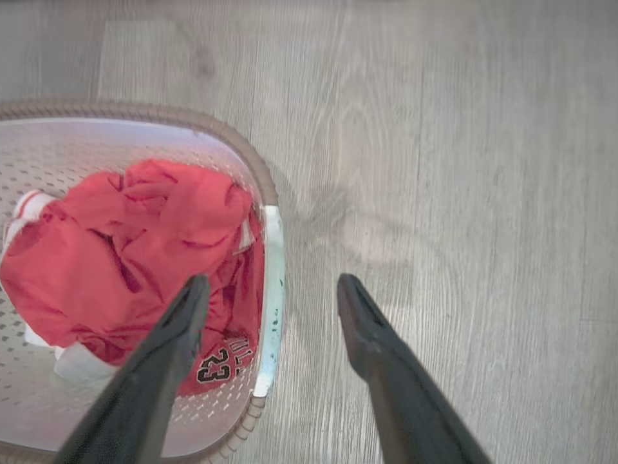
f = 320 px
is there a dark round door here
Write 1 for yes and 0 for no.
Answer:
0
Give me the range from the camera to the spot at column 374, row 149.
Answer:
The depth is 38.5 centimetres.
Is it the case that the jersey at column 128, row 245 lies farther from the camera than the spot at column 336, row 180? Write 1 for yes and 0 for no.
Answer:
0
